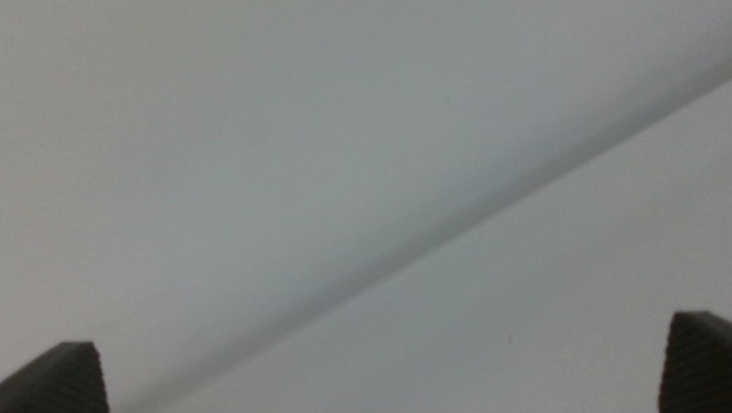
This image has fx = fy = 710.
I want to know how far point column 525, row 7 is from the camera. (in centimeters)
67.9 centimeters

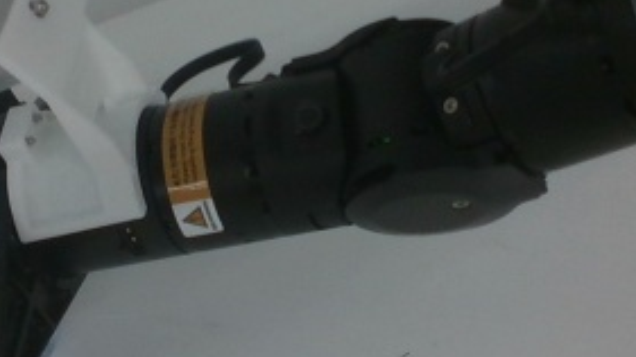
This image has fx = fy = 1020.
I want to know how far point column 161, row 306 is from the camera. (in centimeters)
49.5 centimeters

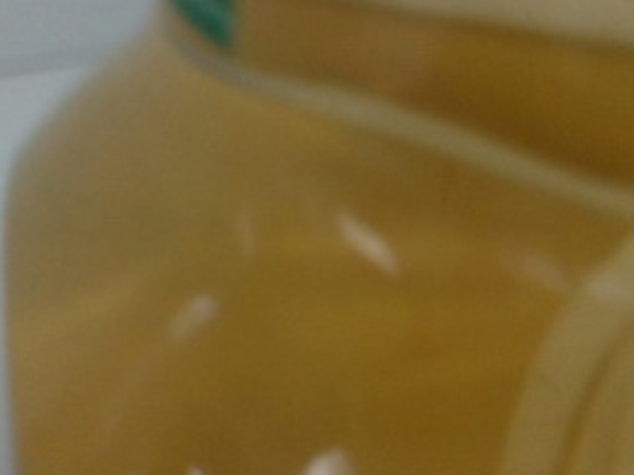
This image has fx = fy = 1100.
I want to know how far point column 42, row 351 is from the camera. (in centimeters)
26.6 centimeters

